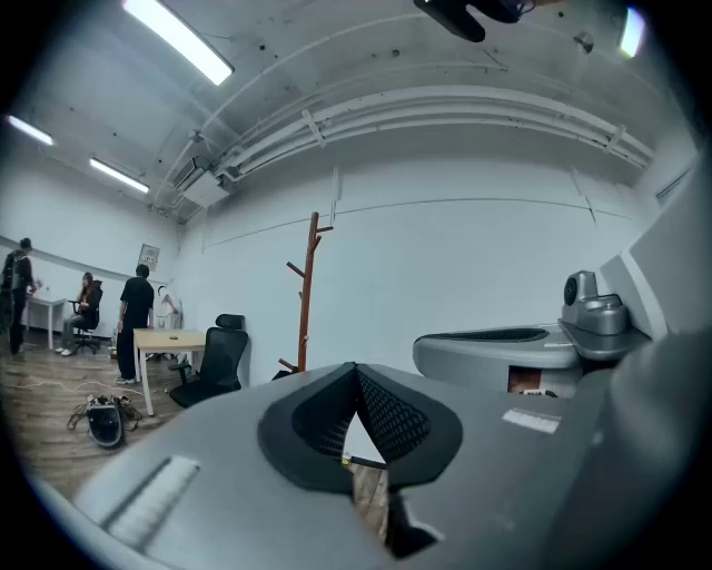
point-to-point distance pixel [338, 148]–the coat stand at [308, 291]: 1.96m
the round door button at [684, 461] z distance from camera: Round door button not visible
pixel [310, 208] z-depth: 1.63m
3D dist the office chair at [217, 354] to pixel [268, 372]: 0.59m
